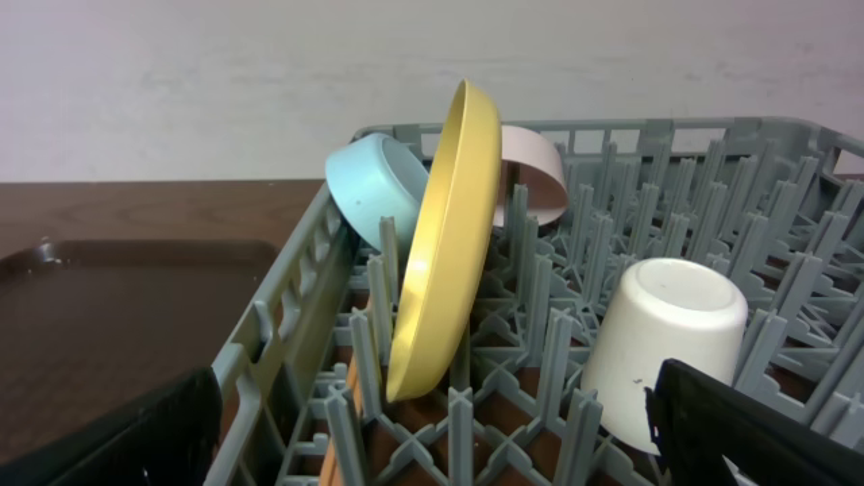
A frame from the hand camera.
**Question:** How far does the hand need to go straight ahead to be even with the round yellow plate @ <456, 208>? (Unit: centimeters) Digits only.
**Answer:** 9.3

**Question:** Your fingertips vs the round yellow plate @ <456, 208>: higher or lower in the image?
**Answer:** lower

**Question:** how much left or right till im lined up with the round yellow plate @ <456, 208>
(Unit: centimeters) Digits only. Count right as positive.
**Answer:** +1.1

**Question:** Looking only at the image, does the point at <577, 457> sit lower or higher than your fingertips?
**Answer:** lower

